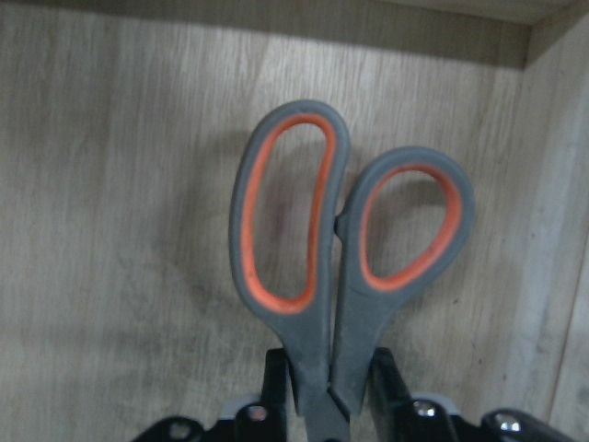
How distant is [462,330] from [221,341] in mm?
98

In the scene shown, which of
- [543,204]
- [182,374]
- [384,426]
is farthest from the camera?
[182,374]

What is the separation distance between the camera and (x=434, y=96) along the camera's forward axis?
163 mm

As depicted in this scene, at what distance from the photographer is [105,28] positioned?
0.15 meters

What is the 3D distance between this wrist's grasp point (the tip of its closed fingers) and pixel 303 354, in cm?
2.8

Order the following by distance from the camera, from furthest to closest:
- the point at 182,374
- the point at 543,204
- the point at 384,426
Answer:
the point at 182,374
the point at 543,204
the point at 384,426

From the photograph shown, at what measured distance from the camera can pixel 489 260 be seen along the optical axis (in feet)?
0.57

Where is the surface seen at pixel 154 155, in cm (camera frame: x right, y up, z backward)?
(-5.3, 2.5, -16.0)

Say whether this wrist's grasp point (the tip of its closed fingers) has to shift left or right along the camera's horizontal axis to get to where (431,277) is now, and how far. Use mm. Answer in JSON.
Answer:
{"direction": "right", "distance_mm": 33}

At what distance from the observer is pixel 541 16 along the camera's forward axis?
151 millimetres

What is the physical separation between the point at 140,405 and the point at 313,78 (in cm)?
14.6

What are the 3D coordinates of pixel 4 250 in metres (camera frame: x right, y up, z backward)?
(-0.111, -0.010, -0.162)

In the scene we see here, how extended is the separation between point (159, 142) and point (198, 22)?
1.79 inches

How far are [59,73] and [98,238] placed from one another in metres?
0.06

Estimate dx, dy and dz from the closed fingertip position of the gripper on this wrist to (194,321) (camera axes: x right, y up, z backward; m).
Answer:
(-0.052, 0.019, -0.008)

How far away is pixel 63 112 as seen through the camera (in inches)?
6.18

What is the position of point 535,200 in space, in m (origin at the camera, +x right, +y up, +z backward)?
(0.085, 0.008, -0.151)

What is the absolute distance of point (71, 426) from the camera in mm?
172

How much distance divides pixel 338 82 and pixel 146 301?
11.2cm

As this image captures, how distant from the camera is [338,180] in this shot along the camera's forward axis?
0.453 feet

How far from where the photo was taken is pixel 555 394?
0.14 m

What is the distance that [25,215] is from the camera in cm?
16.1

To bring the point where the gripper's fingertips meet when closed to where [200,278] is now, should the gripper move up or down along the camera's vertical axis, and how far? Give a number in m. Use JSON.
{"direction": "up", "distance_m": 0.036}

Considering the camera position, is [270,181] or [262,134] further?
[270,181]

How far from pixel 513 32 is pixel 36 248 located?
19.8cm

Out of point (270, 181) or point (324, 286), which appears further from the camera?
point (270, 181)

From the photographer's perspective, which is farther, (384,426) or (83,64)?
(83,64)
